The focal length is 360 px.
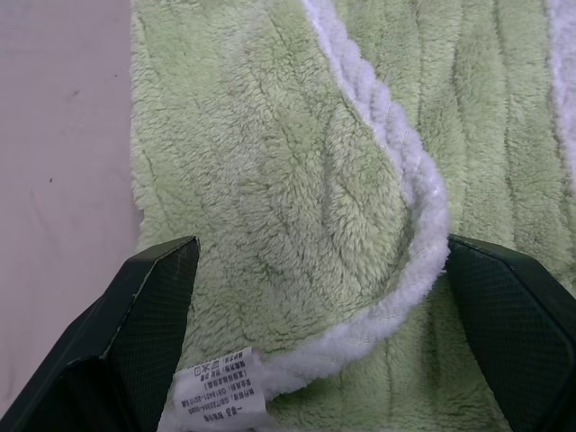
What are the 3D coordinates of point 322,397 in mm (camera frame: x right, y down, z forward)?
(8, 44, 86)

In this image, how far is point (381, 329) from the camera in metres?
0.084

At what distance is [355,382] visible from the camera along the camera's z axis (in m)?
0.086

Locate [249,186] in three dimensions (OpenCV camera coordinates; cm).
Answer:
(-1.1, -0.9, 10.5)

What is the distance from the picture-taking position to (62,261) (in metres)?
0.143

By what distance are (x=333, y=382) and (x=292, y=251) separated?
3.4 cm

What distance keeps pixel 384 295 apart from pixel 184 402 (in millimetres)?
54

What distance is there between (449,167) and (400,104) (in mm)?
23

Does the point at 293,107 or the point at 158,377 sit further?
the point at 293,107

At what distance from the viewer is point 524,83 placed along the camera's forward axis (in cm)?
9.9

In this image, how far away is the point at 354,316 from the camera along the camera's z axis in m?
0.086

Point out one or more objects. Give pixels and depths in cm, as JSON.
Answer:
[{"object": "small white printed care tag", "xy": [219, 394], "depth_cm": 8.3}]

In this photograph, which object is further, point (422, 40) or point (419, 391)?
point (422, 40)

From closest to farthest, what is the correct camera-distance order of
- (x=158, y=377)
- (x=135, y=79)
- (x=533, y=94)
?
1. (x=158, y=377)
2. (x=533, y=94)
3. (x=135, y=79)

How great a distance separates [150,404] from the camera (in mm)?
69

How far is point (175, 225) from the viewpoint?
109 mm

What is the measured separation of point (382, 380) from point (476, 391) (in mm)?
21

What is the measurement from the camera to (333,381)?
0.087m
